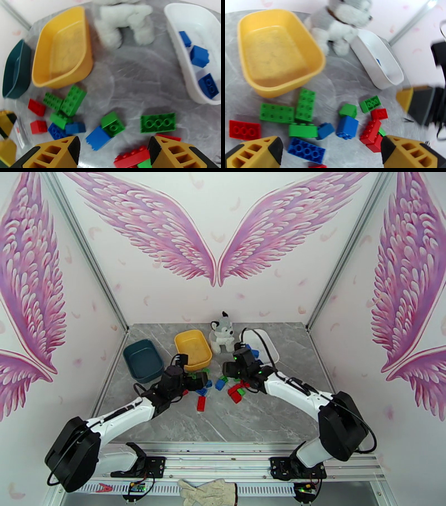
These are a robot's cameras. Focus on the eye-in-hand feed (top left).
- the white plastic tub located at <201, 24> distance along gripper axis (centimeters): 21.8
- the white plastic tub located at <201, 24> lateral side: right
